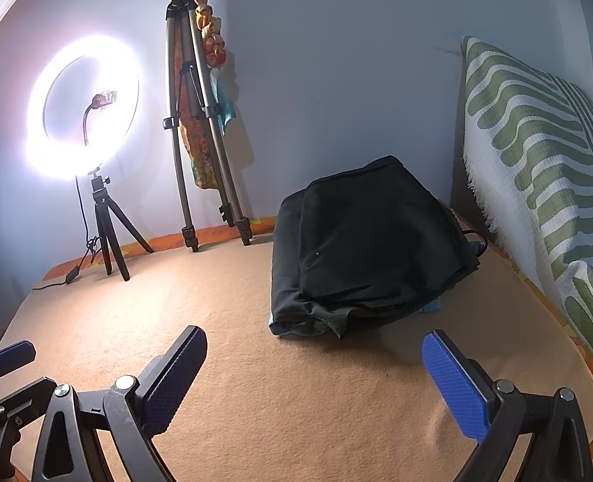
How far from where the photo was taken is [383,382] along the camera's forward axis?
0.23 metres

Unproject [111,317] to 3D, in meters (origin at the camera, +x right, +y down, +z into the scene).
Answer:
(-0.320, 0.126, 0.357)

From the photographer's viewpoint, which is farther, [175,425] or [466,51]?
[466,51]

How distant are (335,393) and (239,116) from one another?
1.598 feet

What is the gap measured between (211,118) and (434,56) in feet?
1.55

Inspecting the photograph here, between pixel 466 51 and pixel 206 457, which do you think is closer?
pixel 206 457

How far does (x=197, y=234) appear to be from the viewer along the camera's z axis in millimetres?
574

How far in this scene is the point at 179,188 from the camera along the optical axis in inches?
17.02

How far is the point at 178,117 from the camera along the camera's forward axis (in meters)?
0.38

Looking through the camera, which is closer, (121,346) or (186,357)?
(186,357)

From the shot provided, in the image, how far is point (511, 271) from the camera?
1.065 ft

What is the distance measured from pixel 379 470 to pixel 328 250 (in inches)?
9.30

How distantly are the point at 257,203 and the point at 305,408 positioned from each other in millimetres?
434

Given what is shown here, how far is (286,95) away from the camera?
45.4 centimetres

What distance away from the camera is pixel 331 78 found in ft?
1.44

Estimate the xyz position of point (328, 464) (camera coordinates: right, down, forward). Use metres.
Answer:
(0.024, 0.191, 0.165)

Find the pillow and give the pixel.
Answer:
(555, 177)

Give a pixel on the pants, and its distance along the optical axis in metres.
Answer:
(373,245), 0.283 metres

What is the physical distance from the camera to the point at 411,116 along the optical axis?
480mm
